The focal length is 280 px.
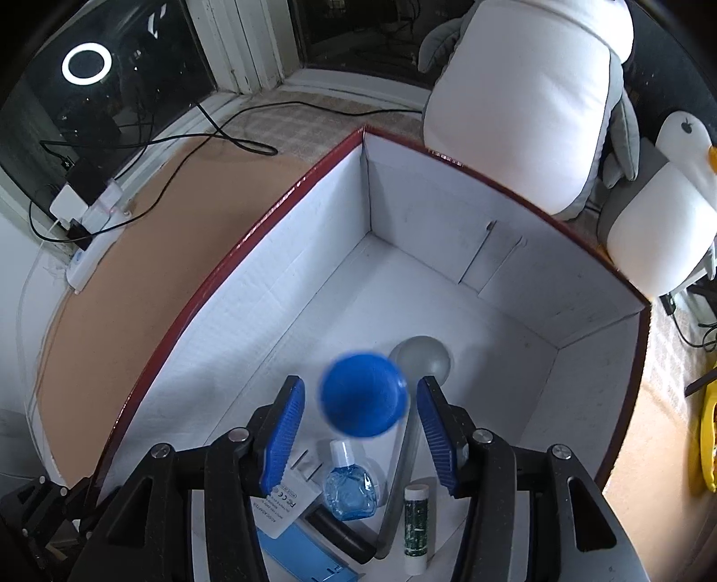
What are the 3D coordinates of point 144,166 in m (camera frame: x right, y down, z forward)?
(-0.328, -0.221, 0.282)

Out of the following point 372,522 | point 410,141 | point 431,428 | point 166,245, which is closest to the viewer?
point 431,428

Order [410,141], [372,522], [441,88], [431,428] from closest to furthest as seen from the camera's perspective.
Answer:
[431,428], [410,141], [372,522], [441,88]

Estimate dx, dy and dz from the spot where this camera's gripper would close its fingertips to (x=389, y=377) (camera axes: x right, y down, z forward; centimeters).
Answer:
(1.7, 0.3, 3.4)

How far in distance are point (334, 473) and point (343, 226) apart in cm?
15.8

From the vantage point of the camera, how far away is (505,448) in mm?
65

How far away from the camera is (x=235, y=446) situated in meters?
0.067

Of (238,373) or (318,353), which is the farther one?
(318,353)

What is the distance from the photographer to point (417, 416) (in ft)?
0.550

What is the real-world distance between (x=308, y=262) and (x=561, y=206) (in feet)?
0.714

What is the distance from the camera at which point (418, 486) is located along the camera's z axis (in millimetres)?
146

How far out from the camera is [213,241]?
22.9 cm

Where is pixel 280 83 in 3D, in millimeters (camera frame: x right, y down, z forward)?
(-137, -393, 342)

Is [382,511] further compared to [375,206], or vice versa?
[375,206]

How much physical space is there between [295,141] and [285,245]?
22.6 cm

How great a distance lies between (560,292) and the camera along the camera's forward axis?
0.436 ft

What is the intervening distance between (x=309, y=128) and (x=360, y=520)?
1.313 feet

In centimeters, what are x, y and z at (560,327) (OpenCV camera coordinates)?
(14.0, 1.1, 15.7)

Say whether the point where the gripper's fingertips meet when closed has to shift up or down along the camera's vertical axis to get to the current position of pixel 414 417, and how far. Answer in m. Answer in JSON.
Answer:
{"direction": "down", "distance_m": 0.032}

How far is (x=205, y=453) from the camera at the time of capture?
0.066m

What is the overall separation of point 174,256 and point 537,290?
0.312 meters

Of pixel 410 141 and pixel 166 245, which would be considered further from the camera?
pixel 166 245

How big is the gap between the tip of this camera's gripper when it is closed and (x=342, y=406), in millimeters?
39

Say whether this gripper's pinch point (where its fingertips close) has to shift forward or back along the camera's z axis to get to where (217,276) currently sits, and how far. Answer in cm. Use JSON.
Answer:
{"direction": "back", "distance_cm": 2.7}

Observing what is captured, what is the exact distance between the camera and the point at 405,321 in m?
0.192

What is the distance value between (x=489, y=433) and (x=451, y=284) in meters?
0.143

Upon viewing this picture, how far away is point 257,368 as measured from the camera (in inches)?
7.25
